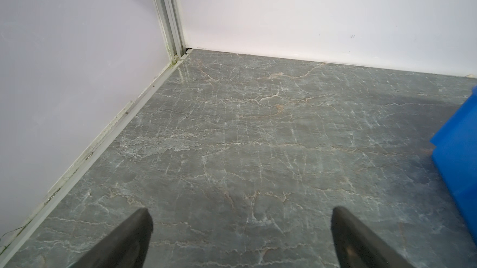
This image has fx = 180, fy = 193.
Input: The blue plastic bin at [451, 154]: left or right of the hand?
Output: Right.
Input: Is the blue plastic bin still farther away than 20 cm along the line the tool tip is pointing?
Output: Nope.
